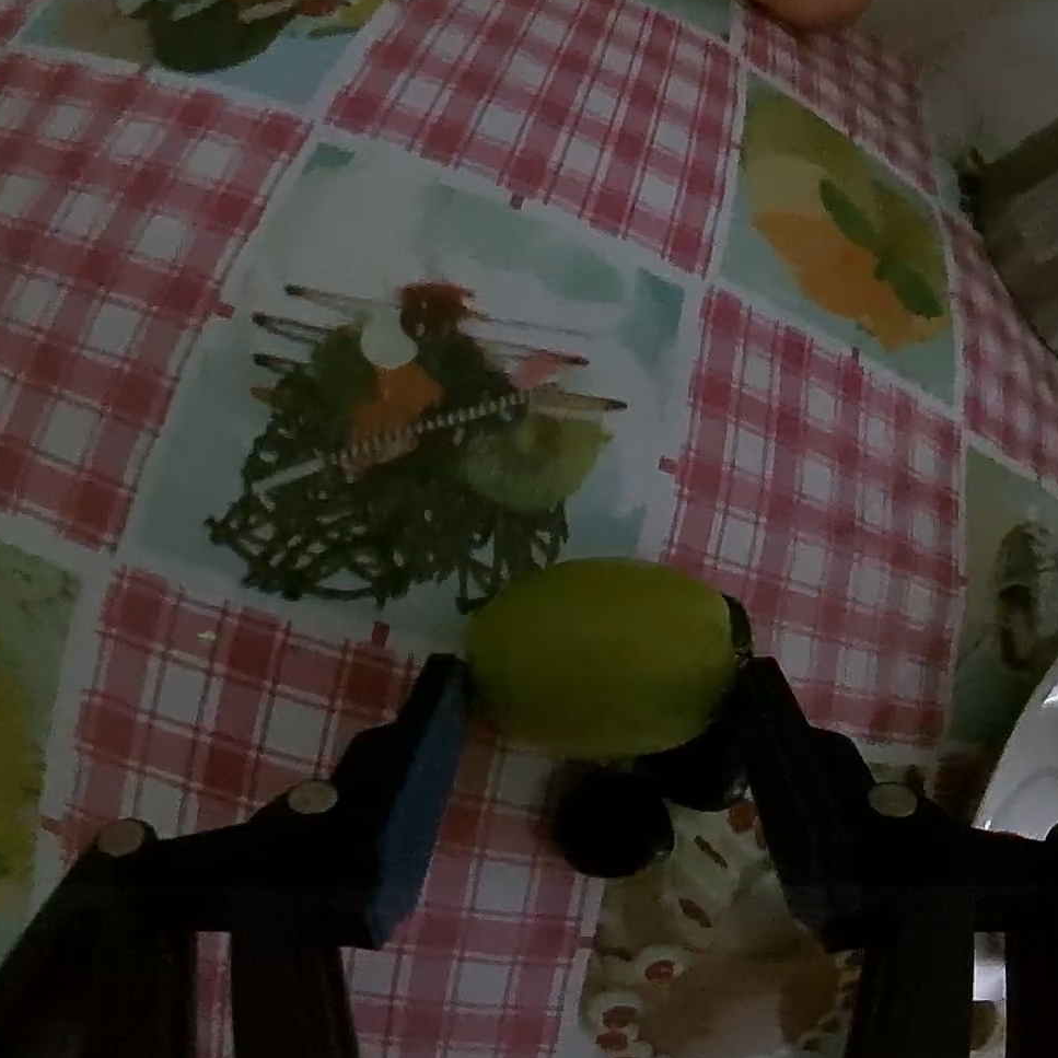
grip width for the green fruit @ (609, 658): 4.8 cm.
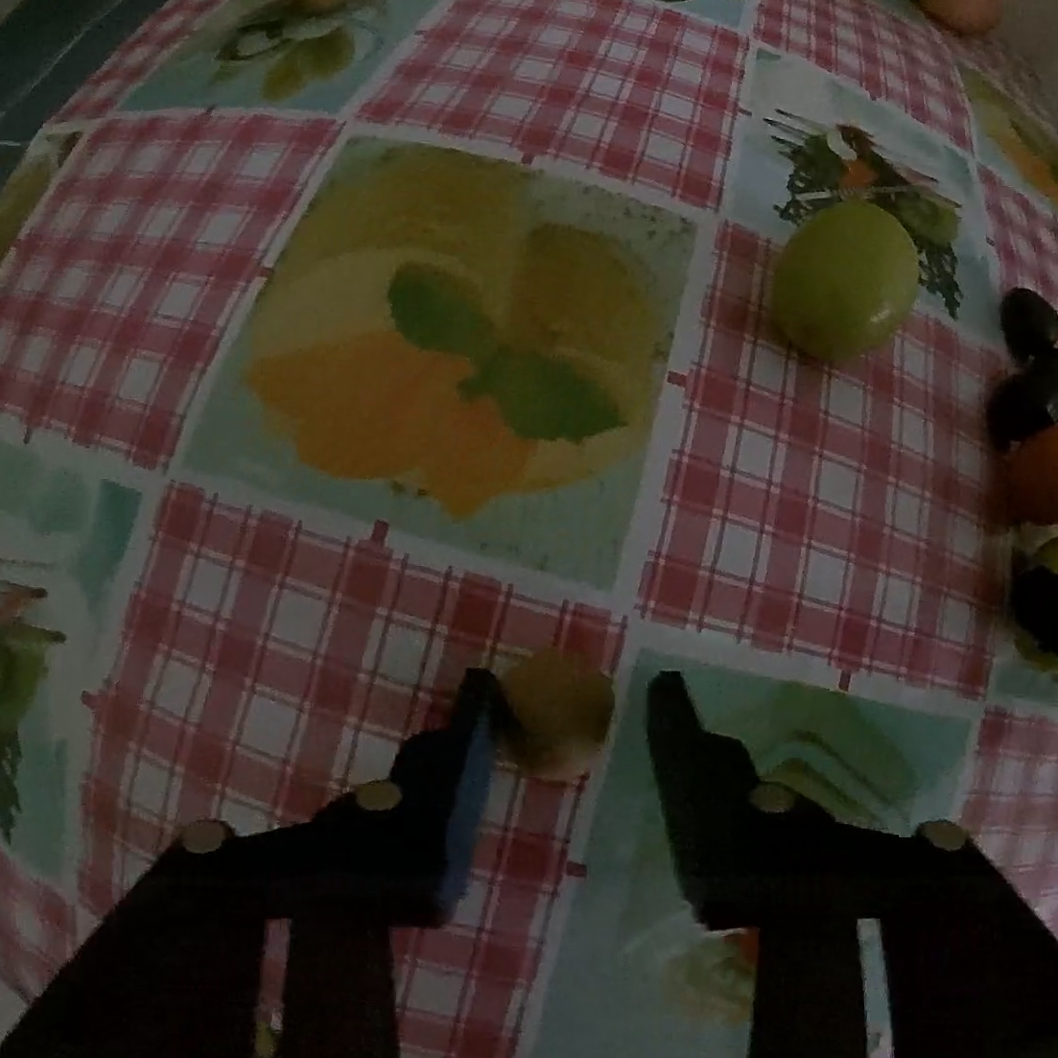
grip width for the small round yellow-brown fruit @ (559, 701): 2.1 cm.
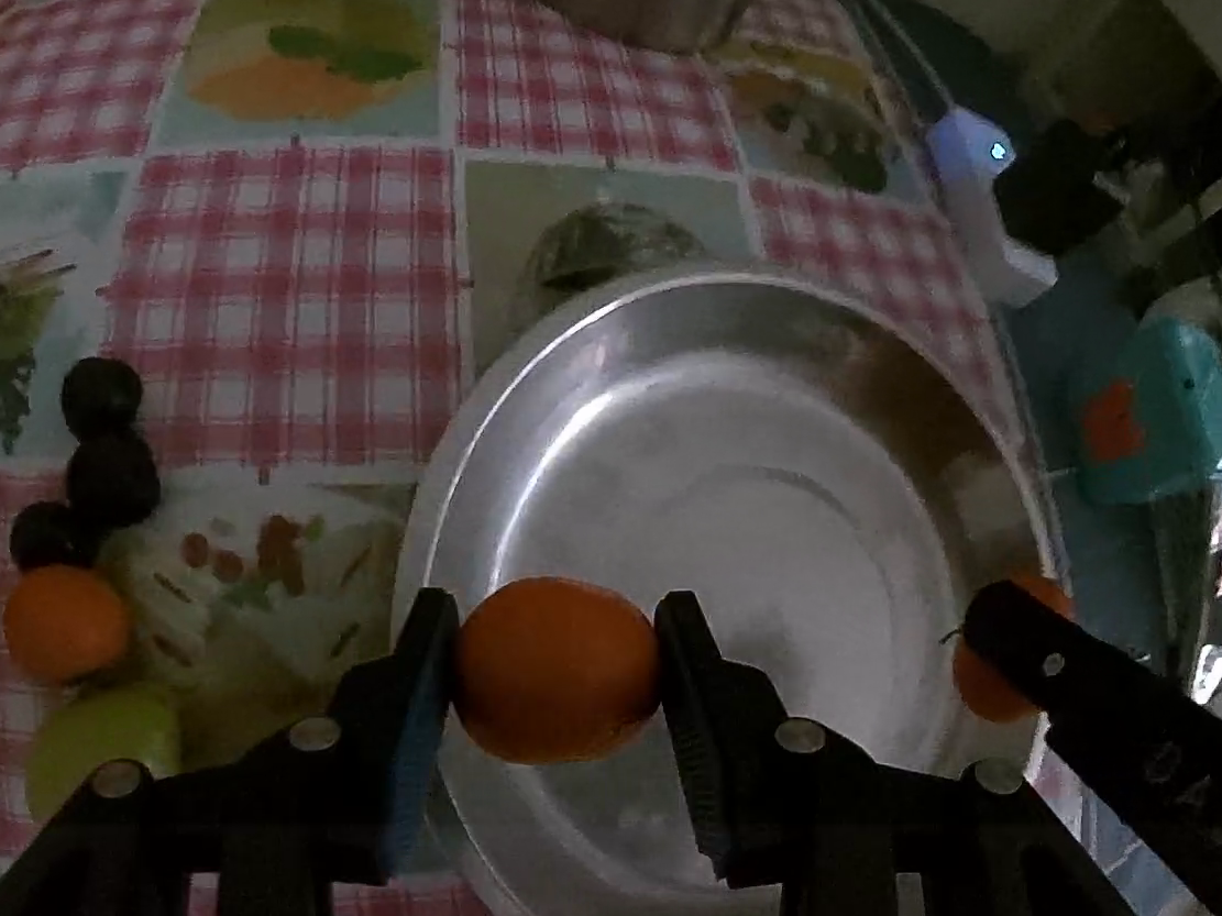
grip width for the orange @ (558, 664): 3.3 cm.
